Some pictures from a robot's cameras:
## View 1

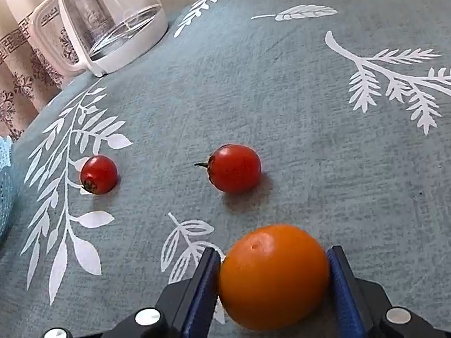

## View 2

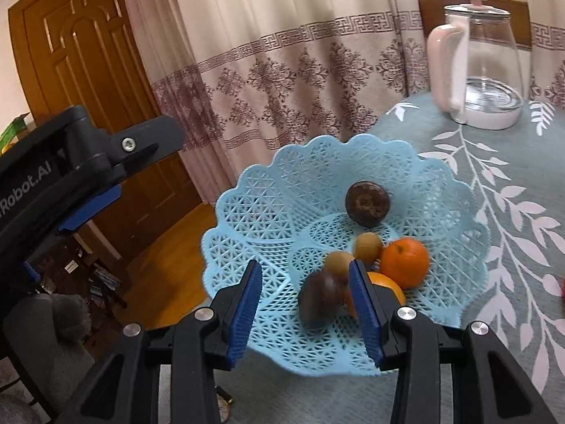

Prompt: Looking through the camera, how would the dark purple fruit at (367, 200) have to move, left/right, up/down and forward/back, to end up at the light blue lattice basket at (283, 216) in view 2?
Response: left: 7.9 centimeters / down: 1.7 centimeters / forward: 2.4 centimeters

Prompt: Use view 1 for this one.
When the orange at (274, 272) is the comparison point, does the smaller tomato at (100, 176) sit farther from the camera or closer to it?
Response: farther

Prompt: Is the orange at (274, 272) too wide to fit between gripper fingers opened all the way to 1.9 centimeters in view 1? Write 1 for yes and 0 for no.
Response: 1

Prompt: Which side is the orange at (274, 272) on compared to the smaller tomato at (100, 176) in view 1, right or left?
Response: right

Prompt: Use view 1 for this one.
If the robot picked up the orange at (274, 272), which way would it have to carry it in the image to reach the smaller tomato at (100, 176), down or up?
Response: up

